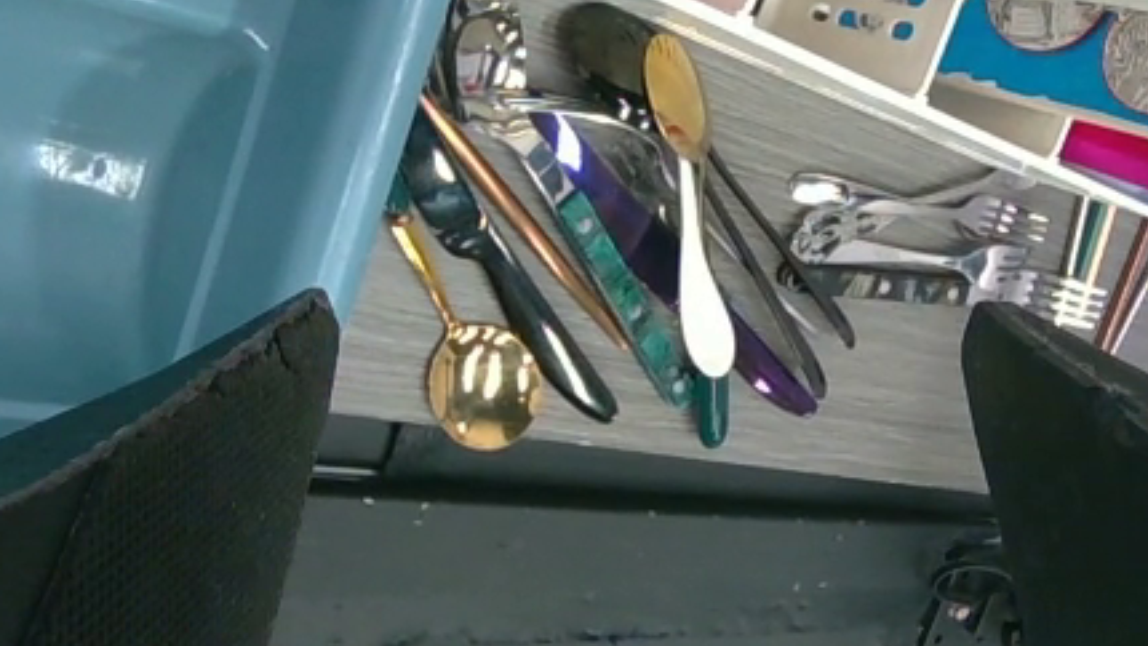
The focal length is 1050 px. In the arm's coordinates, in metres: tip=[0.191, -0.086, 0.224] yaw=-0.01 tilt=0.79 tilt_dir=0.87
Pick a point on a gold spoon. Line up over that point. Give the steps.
Gold spoon: at (481, 377)
Where the gripper would land: (389, 144)
Gap right in the image ≈ 0.051 m
Gap up in the image ≈ -0.109 m
Image right, in the arm's axes = (cos(yaw), sin(yaw)) = (cos(-0.01), sin(-0.01)) = (1.000, -0.010)
Image up, in the arm's axes = (-sin(yaw), cos(yaw)) = (0.010, 1.000)
Move = gap right * image right + gap up * image up = 0.051 * (1.000, -0.010) + (-0.109) * (0.010, 1.000) = (0.050, -0.110) m
Target = tip + move = (0.191, -0.086) + (0.050, -0.110) = (0.241, -0.196) m
Length of the move = sqrt(0.050^2 + (-0.110)^2) = 0.121 m
Lined up before the move (within 0.02 m)? 0.121 >= 0.02, so no
